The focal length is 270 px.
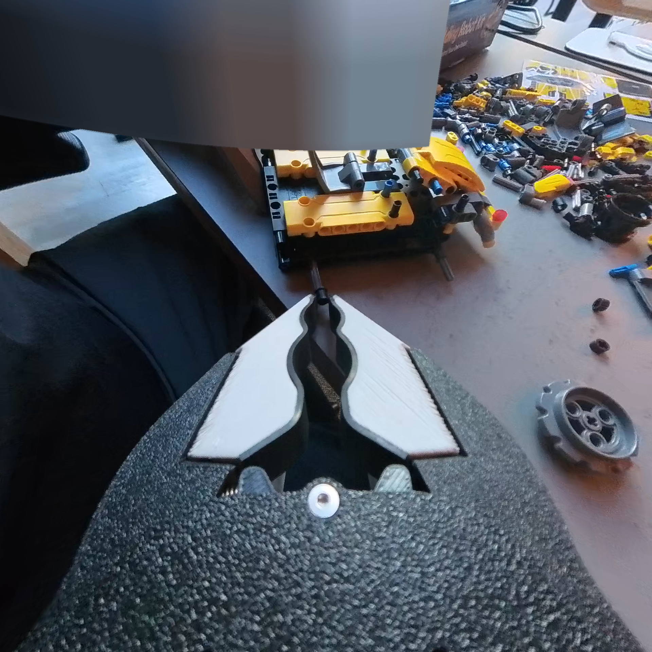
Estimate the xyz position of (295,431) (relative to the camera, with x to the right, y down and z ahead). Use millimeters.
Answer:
(-8, 27, 70)

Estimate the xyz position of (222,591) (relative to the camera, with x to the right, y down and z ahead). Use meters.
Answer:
(-0.015, 0.040, 0.041)

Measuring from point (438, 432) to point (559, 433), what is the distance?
0.090 meters

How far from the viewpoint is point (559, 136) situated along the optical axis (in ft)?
0.897

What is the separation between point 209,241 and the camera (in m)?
0.303

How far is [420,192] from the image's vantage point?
0.166m

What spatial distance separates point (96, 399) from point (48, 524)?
60mm

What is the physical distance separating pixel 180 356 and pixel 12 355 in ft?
0.395

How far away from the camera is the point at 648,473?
12.1 cm

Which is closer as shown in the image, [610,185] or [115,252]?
[610,185]

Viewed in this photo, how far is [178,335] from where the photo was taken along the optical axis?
24.9 cm

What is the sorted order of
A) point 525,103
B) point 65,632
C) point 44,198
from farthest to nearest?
point 44,198 → point 525,103 → point 65,632

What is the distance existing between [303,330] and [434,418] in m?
0.056

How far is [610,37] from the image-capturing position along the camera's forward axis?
427 millimetres

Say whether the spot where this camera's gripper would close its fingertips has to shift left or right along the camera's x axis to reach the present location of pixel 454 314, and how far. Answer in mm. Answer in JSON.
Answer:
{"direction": "right", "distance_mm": 76}

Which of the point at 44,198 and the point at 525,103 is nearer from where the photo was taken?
the point at 525,103

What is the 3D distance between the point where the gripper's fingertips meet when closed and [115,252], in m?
0.252

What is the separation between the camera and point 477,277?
0.578ft

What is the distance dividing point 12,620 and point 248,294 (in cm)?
25.5

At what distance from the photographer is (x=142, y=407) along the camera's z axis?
0.620ft

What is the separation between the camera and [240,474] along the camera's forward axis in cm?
6.2

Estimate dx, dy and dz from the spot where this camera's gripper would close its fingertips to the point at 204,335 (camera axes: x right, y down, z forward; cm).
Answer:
(-11.5, 2.3, 10.8)

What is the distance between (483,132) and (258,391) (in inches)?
12.60

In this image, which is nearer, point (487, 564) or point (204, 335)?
point (487, 564)

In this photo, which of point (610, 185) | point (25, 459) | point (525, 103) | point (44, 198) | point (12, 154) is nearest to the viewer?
point (25, 459)

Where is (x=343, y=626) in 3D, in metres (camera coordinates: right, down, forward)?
(0.002, 0.042, 0.038)

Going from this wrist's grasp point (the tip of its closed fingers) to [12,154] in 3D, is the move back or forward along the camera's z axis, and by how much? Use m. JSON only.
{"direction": "forward", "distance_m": 0.094}
